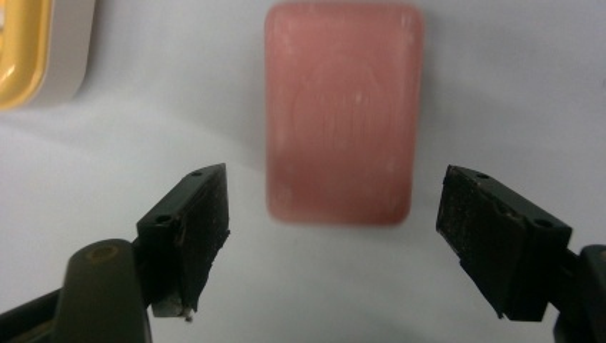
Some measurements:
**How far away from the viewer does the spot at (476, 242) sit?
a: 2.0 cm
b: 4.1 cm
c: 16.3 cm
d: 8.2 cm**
d

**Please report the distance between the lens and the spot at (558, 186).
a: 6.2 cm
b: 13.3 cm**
b

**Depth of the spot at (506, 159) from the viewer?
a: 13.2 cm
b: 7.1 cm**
a

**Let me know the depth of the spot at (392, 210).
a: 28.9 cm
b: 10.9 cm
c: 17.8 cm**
b

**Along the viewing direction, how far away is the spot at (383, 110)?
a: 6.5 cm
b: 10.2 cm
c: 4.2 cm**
b

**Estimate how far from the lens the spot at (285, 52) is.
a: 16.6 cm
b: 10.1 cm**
b

